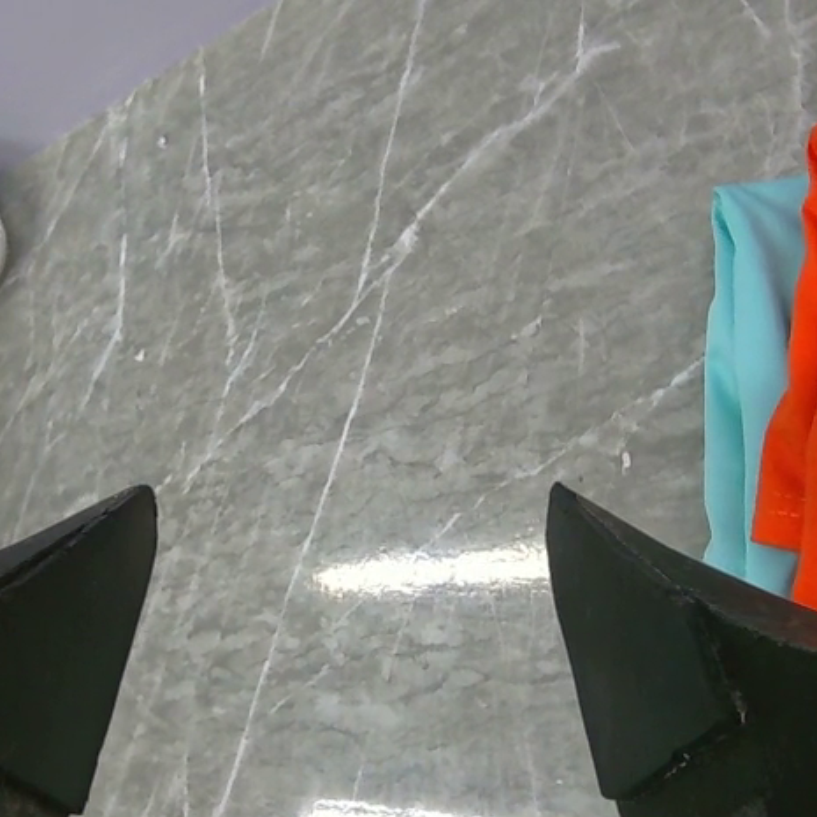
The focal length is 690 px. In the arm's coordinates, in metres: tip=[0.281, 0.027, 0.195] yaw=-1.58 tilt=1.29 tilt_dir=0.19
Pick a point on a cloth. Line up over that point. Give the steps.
Cloth: at (758, 236)
Spot straight below the gripper: (605, 588)
Gap right in the image ≈ 0.083 m
Gap up in the image ≈ 0.130 m
Image right, in the arm's axes = (cos(yaw), sin(yaw)) = (cos(-1.58), sin(-1.58)) = (-0.009, -1.000)
Image up, in the arm's axes = (-sin(yaw), cos(yaw)) = (1.000, -0.009)
Move = gap right · image right + gap up · image up = 0.083 · (-0.009, -1.000) + 0.130 · (1.000, -0.009) = (0.129, -0.084) m
Goal = tip + move = (0.281, 0.027) + (0.129, -0.084) = (0.410, -0.057) m
Length of the move = √(0.129² + (-0.084)²) = 0.154 m
Lined up to begin with (within 0.02 m)? 0.154 ≥ 0.02, so no
